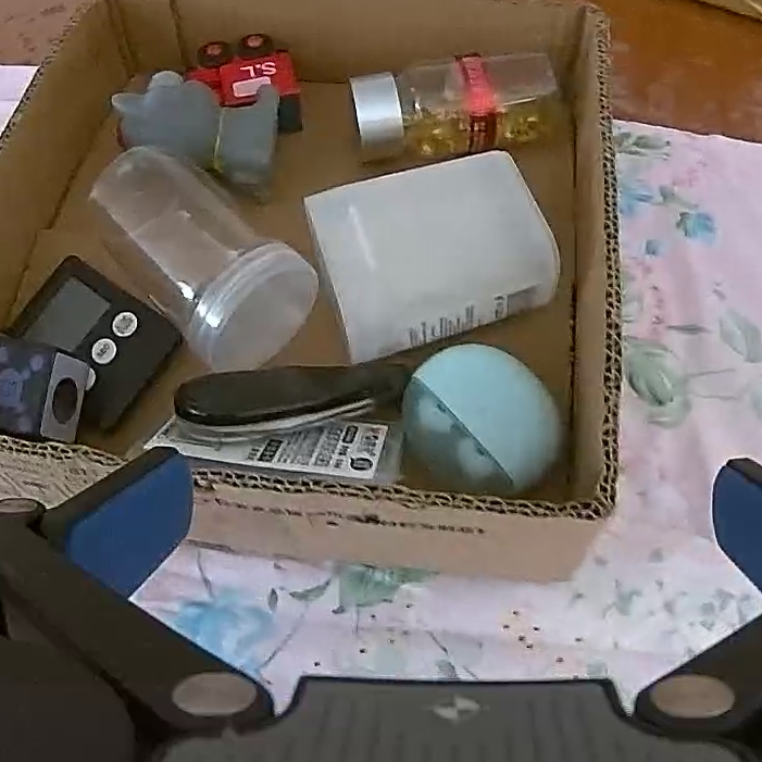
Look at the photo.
Which side of the frame, right or left, is free of the box near (26, 211)?
A. left
B. right
-> B. right
For a loop over y counting up from 0 in top-left-origin pixel coordinates, which is reached first, the silver lid or the pale blue ball?
A. the silver lid
B. the pale blue ball
-> A. the silver lid
Starting a slow upward pan at the bottom of the picture, which would a viewer see before the other: the silver lid or the pale blue ball?
A. the silver lid
B. the pale blue ball
-> B. the pale blue ball
